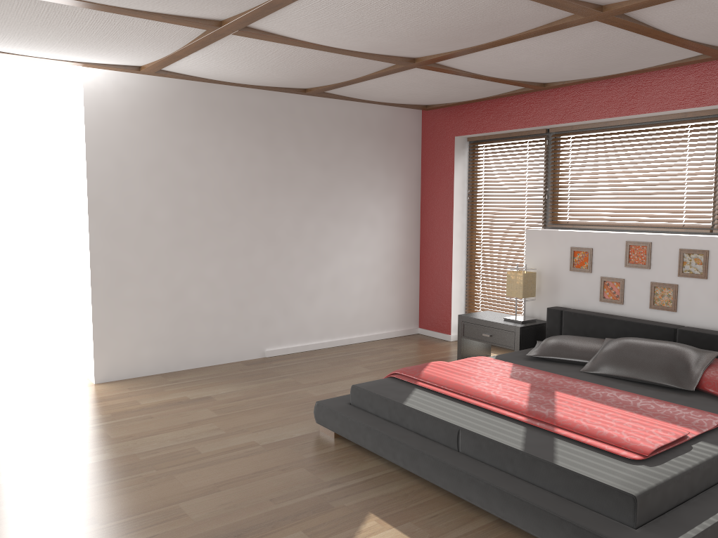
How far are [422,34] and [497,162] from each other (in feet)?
9.64

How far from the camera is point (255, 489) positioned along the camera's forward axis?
3085mm

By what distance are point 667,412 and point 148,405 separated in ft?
10.8

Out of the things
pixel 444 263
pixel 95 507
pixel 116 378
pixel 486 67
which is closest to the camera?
pixel 95 507

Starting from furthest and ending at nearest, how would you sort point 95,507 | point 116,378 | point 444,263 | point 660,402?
1. point 444,263
2. point 116,378
3. point 660,402
4. point 95,507

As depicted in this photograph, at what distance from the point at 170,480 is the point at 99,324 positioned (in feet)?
6.91

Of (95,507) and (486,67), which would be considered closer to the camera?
(95,507)

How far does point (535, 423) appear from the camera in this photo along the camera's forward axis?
121 inches

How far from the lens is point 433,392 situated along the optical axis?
12.0 feet

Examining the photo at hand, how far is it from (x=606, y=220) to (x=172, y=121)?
12.0 ft

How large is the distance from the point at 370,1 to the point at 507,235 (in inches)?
140

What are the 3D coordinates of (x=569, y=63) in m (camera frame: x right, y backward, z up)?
(1.36, -4.02, 1.33)

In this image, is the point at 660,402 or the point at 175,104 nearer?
the point at 660,402

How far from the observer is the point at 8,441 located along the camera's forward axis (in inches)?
145

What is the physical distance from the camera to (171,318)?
521 centimetres

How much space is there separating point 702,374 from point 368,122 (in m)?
3.83

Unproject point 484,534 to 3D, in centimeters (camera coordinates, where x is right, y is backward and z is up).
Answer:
(54, -266, -114)

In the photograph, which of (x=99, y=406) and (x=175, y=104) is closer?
(x=99, y=406)

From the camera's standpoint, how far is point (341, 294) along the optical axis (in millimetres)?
6230

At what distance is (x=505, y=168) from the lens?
6042 millimetres

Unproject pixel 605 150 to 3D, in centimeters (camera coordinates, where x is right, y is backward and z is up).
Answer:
(205, -518, 98)

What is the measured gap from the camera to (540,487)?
271 cm

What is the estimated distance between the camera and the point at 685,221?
15.3 ft
